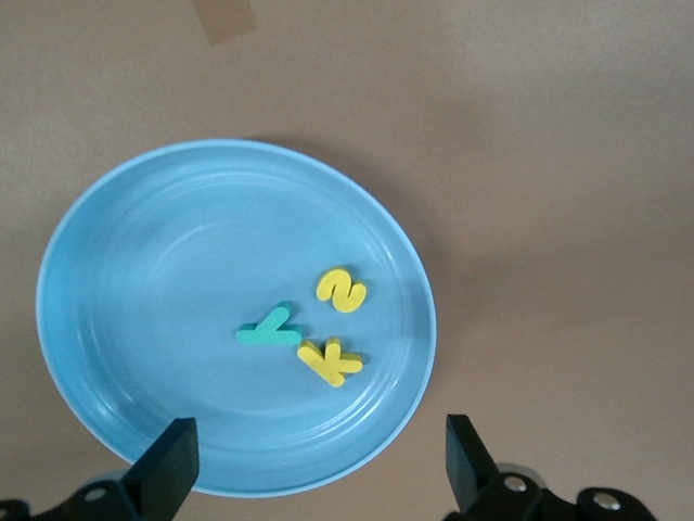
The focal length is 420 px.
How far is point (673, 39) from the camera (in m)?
0.197
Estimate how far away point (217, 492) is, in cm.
23.8
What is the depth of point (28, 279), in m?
0.224
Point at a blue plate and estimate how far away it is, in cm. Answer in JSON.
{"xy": [203, 233], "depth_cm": 21.4}
